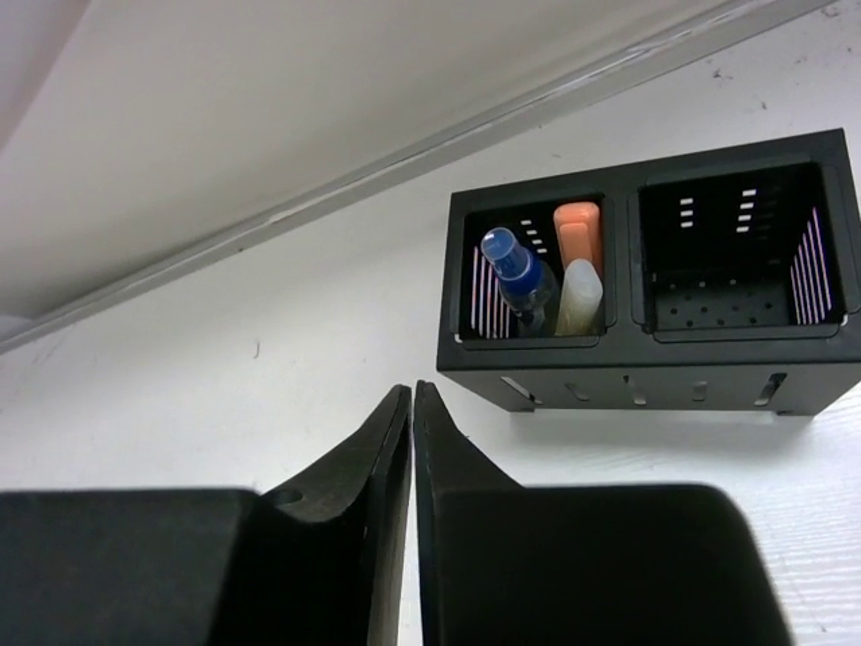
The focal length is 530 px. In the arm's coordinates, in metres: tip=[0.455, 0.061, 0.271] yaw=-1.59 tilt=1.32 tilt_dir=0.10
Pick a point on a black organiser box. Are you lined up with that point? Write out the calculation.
Black organiser box: pixel (728, 312)
Spot straight below the gripper: (582, 489)
Gap right in the picture ≈ 0.105 m
Gap up in the picture ≈ 0.094 m
Picture right, in the arm's axes = (cos(yaw), sin(yaw)) = (cos(-1.59), sin(-1.59)) = (-0.019, -1.000)
Picture up, in the arm's axes = (-sin(yaw), cos(yaw)) = (1.000, -0.019)
Move = gap right × picture right + gap up × picture up = 0.105 × (-0.019, -1.000) + 0.094 × (1.000, -0.019) = (0.092, -0.107) m
Target = tip + move = (0.455, 0.061) + (0.092, -0.107) = (0.547, -0.046) m
Distance to move = √(0.092² + (-0.107)²) = 0.141 m
Lined up (within 0.02 m)? 0.141 ≥ 0.02, so no
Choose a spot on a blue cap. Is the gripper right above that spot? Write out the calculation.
Blue cap: pixel (518, 269)
Spot straight below the gripper: (582, 489)
Gap right in the picture ≈ 0.007 m (measured in the arm's xy plane; from this camera angle, the point appears left of the landing spot)
Gap up in the picture ≈ 0.088 m
Picture right, in the arm's axes = (cos(yaw), sin(yaw)) = (cos(-1.59), sin(-1.59)) = (-0.019, -1.000)
Picture up, in the arm's axes = (-sin(yaw), cos(yaw)) = (1.000, -0.019)
Move = gap right × picture right + gap up × picture up = 0.007 × (-0.019, -1.000) + 0.088 × (1.000, -0.019) = (0.088, -0.009) m
Target = tip + move = (0.455, 0.061) + (0.088, -0.009) = (0.543, 0.052) m
Distance to move = √(0.088² + (-0.009)²) = 0.088 m
Lined up (within 0.02 m)? 0.088 ≥ 0.02, so no
